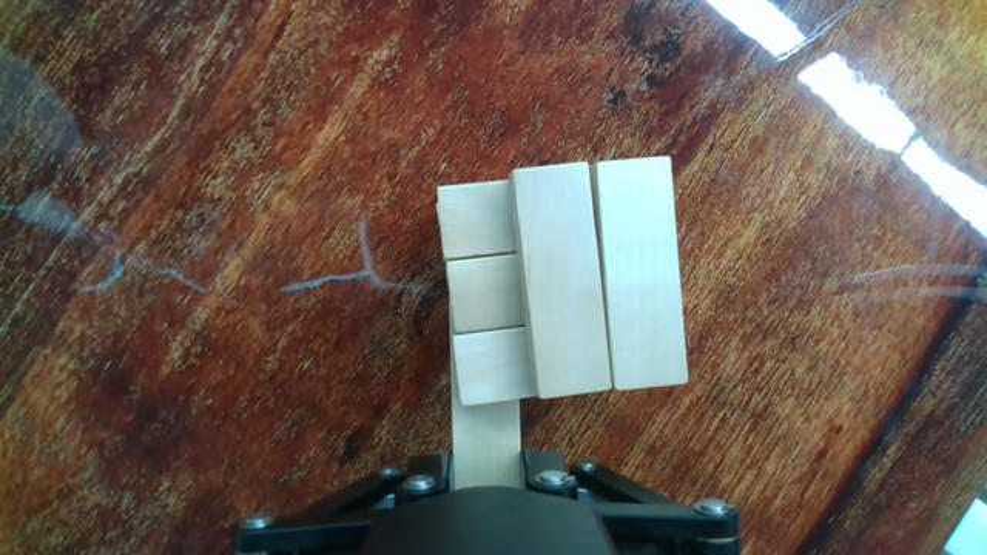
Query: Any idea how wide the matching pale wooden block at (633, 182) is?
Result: It's about 25 mm across.
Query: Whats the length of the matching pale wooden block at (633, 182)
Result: It's about 75 mm long.
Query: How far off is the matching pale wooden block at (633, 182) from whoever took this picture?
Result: The camera is 228 mm from the matching pale wooden block at (633, 182).
